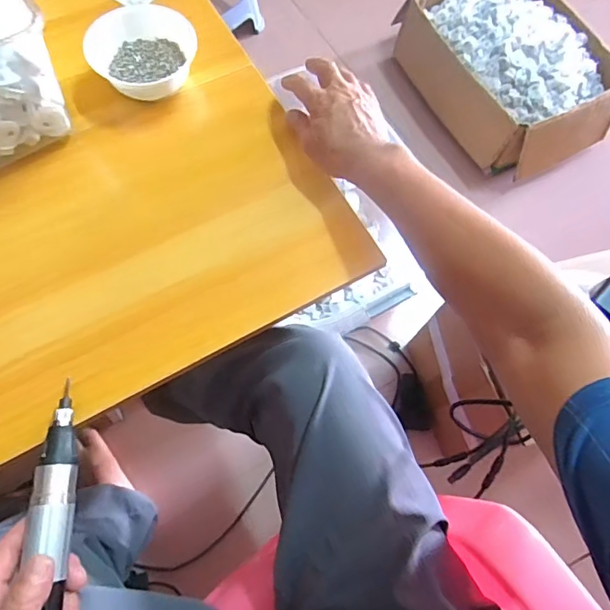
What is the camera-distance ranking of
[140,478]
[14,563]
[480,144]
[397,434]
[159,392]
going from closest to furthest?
[14,563] → [397,434] → [159,392] → [140,478] → [480,144]

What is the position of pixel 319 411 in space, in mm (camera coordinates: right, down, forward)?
(14, 100, 449)

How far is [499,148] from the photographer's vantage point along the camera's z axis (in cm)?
97.9

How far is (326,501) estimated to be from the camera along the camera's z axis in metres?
0.445

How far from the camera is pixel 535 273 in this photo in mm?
323

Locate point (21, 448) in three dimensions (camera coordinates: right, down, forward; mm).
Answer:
(-254, 129, 431)

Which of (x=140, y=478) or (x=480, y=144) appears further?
(x=480, y=144)

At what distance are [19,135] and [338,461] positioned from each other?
0.440 meters

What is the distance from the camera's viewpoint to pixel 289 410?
0.462 m

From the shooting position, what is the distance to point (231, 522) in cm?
85.8

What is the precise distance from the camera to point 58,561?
1.186ft

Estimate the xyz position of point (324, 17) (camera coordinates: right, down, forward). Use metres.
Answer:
(0.085, -1.238, 2.046)

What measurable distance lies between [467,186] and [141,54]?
2.533 ft

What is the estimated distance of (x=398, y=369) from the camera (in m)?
0.932

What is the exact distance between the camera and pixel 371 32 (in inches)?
81.68

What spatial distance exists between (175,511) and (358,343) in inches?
17.93

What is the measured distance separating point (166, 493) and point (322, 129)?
0.704 meters

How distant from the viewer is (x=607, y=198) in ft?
3.480

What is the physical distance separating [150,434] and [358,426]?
56.3 cm

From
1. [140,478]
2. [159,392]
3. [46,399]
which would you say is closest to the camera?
[46,399]

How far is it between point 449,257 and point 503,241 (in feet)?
0.143

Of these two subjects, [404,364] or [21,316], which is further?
[404,364]

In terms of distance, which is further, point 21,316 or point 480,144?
point 480,144
